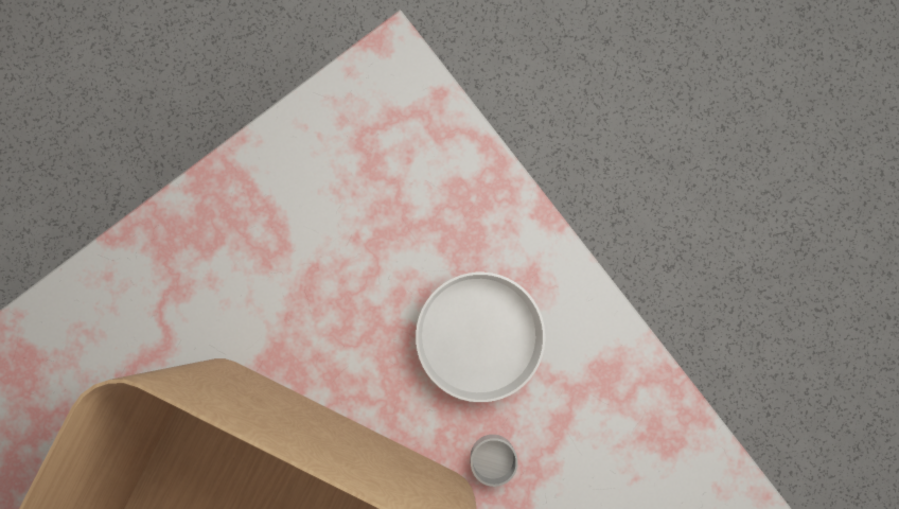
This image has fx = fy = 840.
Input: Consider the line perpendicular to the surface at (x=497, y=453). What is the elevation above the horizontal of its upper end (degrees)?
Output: 90
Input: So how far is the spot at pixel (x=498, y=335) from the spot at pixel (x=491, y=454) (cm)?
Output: 11
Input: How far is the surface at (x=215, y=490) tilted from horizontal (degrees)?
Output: 0
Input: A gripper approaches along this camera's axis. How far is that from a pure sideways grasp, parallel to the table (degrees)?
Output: 86
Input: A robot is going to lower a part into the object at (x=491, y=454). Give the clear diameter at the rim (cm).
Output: 4
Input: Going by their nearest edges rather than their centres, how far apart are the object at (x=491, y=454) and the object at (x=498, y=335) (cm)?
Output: 4
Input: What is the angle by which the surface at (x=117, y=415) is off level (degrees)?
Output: 90
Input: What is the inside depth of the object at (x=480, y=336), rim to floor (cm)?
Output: 5
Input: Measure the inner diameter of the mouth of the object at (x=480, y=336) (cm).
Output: 11
